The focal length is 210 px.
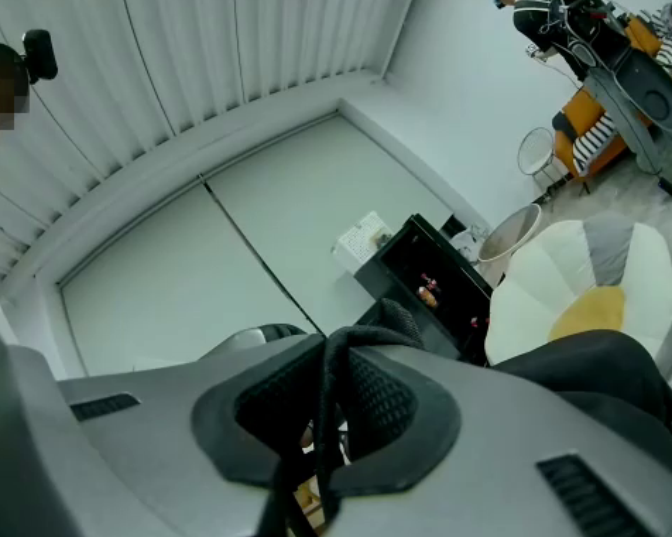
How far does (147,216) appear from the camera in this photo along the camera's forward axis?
4.796 feet

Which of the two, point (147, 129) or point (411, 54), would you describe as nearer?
point (147, 129)

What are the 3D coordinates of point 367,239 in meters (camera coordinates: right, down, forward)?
(0.191, -0.171, 1.259)

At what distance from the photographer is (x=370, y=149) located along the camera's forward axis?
210.7 cm

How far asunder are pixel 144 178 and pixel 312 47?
6.748ft

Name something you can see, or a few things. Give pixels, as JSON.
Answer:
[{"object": "seat", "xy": [590, 290]}]

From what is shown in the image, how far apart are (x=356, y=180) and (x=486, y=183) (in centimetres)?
151.6

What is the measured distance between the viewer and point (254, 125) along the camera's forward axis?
63.85 inches

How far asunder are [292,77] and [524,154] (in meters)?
2.806

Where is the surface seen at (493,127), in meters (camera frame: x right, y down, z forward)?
(1.938, -1.609, 1.871)

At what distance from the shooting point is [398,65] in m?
2.076

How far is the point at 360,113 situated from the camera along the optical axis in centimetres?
200.2

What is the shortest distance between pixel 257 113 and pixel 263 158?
1.491ft

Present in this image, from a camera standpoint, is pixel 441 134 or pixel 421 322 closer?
pixel 421 322

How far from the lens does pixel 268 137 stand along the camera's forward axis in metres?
1.873

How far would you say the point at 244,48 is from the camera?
1096mm

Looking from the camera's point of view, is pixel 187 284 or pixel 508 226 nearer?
pixel 187 284

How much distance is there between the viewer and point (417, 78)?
206.0 centimetres
